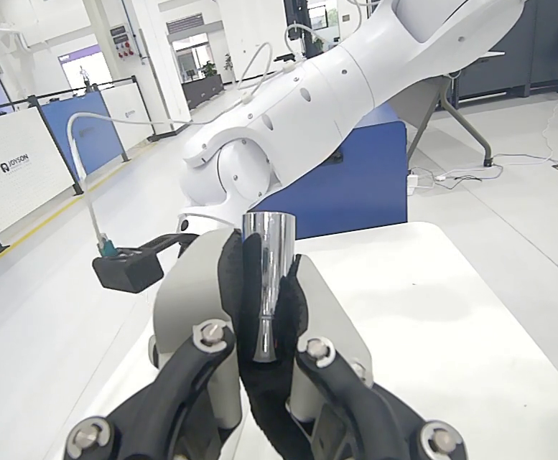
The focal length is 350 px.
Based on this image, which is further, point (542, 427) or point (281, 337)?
point (542, 427)

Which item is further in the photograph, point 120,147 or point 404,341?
point 120,147

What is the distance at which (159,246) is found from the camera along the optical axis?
0.336 m

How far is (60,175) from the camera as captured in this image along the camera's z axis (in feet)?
13.245

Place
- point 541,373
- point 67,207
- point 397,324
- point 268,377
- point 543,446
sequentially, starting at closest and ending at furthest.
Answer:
1. point 268,377
2. point 543,446
3. point 541,373
4. point 397,324
5. point 67,207

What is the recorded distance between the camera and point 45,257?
264.5cm

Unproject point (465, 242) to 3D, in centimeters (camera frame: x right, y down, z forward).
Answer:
(95.9, 6.7, 178.9)

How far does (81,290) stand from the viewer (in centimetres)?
205.9

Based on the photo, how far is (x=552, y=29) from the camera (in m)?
3.703

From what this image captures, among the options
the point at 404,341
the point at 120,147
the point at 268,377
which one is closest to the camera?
the point at 268,377

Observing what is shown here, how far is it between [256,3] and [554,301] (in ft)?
24.576

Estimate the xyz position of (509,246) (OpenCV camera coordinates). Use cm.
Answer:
(111.9, 7.9, 167.5)

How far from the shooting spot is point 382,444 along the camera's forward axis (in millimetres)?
62

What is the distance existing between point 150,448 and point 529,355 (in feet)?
1.651

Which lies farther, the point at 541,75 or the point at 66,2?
the point at 66,2

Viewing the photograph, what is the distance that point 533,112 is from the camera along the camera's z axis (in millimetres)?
3484

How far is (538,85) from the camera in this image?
4.081 metres

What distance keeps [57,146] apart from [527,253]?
4665mm

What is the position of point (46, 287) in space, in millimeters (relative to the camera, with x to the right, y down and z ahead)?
(-1566, 380, 2194)

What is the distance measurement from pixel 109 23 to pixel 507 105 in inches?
211.41

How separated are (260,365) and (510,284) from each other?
5.488 feet

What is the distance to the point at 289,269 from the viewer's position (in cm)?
11.6
